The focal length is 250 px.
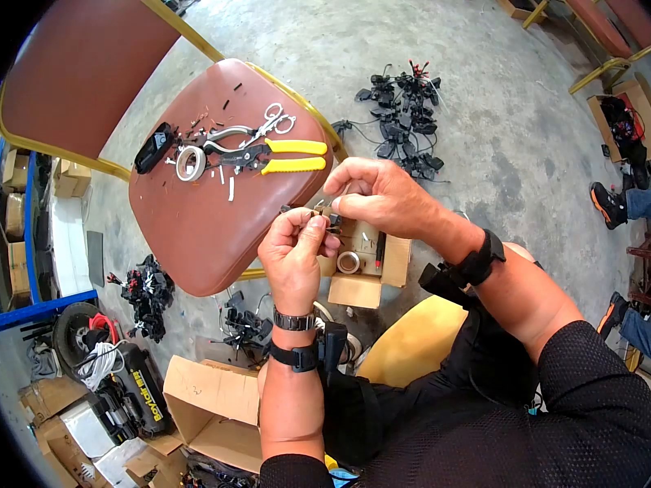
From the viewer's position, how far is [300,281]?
268 mm

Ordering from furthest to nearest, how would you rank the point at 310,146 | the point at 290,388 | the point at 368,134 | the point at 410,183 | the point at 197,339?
the point at 197,339, the point at 368,134, the point at 310,146, the point at 290,388, the point at 410,183

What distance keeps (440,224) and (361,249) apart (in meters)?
0.545

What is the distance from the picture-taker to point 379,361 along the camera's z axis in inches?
19.80

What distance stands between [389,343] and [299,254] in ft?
1.208

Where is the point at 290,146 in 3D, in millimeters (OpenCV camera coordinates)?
(-51, -138, 336)

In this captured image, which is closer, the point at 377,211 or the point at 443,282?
the point at 377,211

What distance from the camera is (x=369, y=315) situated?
79.0 cm

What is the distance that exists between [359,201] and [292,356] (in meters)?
0.199

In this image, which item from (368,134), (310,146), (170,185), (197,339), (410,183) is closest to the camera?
(410,183)

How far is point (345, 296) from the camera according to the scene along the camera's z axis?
0.680 meters

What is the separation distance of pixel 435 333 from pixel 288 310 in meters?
0.367

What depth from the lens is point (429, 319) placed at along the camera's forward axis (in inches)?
20.05

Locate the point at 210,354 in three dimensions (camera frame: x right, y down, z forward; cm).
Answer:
(-50.3, 47.0, 92.1)

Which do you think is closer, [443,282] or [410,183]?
[410,183]

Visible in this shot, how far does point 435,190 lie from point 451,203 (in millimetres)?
71

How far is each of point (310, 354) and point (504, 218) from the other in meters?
0.780

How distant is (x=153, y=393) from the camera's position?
0.892m

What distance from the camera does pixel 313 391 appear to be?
29.4 centimetres

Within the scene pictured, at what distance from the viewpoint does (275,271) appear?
26.8 centimetres

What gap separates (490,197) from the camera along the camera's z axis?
0.698m

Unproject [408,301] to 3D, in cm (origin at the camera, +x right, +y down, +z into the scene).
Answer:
(26.4, 18.4, 75.7)

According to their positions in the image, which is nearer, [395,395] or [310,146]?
[310,146]
